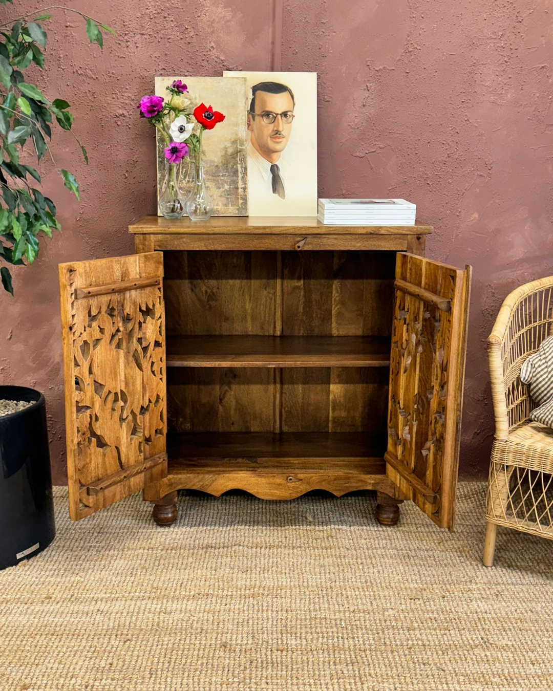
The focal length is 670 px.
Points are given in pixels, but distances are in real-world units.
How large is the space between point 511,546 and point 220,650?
41.4 inches

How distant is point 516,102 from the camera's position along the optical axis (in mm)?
2398

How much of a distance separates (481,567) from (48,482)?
1.39 metres

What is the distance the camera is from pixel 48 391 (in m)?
2.58

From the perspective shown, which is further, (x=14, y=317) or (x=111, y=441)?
(x=14, y=317)

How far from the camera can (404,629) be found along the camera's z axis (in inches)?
70.1

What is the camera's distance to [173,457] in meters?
2.37

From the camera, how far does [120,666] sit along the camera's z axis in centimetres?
163

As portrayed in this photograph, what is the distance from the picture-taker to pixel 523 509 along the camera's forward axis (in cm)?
243

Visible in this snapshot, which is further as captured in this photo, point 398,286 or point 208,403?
point 208,403

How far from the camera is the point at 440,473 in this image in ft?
6.31

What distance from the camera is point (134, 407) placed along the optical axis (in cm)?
212

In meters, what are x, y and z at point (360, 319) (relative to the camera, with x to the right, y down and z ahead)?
(0.32, -0.10, 2.54)

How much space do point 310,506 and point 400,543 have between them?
1.25 feet

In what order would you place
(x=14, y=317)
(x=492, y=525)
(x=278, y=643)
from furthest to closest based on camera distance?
1. (x=14, y=317)
2. (x=492, y=525)
3. (x=278, y=643)

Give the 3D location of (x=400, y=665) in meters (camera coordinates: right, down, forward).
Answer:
(0.31, 0.79, 1.65)

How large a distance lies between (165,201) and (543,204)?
54.7 inches

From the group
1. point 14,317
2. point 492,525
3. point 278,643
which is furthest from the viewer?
point 14,317

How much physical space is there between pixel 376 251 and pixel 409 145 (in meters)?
0.40

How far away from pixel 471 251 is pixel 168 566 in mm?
1554

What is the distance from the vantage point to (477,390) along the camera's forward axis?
2.64 meters

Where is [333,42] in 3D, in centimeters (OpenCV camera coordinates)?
(20, -105, 233)
